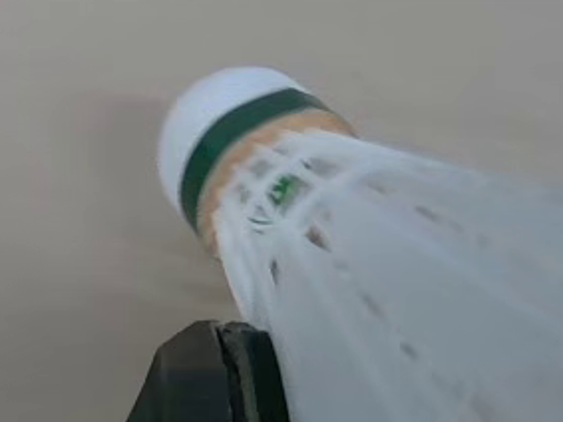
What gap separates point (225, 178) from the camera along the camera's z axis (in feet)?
0.363

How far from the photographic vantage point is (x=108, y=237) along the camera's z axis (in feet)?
0.376

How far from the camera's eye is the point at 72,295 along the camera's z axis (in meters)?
0.107

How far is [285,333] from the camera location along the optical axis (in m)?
0.080

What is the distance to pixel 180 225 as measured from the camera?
0.123 m

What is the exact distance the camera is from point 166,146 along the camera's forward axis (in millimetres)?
123

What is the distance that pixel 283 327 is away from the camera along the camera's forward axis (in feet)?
0.269
